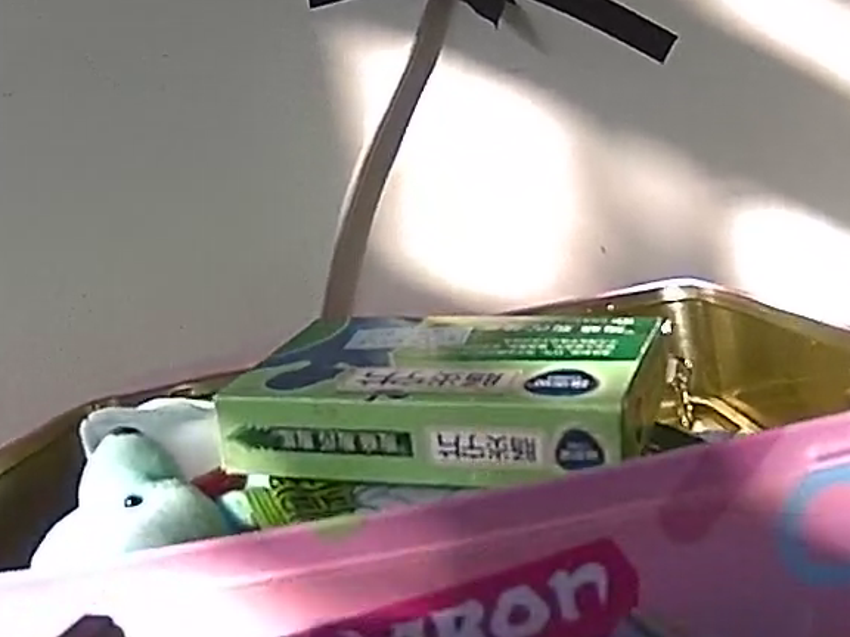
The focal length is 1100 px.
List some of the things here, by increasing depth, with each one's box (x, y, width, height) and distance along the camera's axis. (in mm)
1. green medicine box: [215, 316, 452, 171]; 300 mm
2. light blue plush toy: [31, 426, 207, 143]; 335 mm

